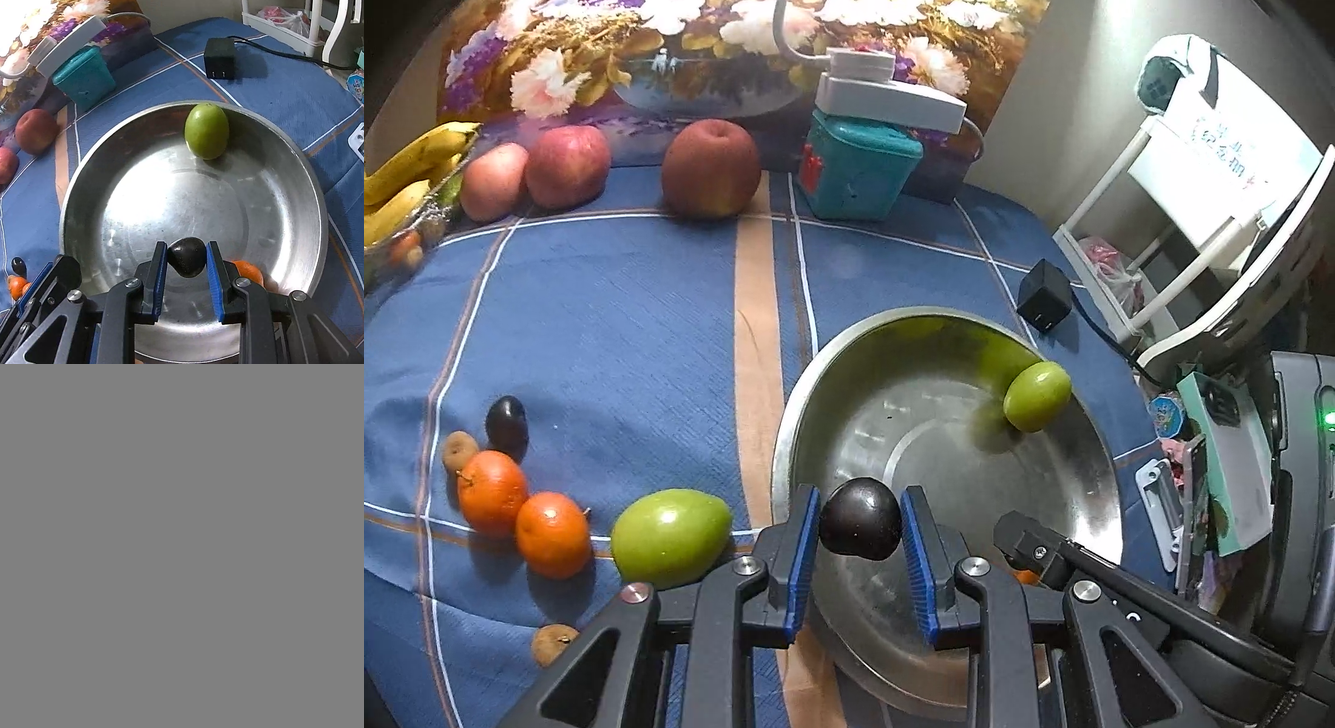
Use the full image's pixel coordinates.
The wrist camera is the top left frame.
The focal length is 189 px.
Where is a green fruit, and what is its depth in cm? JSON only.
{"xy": [207, 131], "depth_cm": 14.5}
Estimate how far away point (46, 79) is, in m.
0.226
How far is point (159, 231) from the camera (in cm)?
17.3
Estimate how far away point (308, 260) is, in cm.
11.3
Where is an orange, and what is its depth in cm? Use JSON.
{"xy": [249, 271], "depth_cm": 12.2}
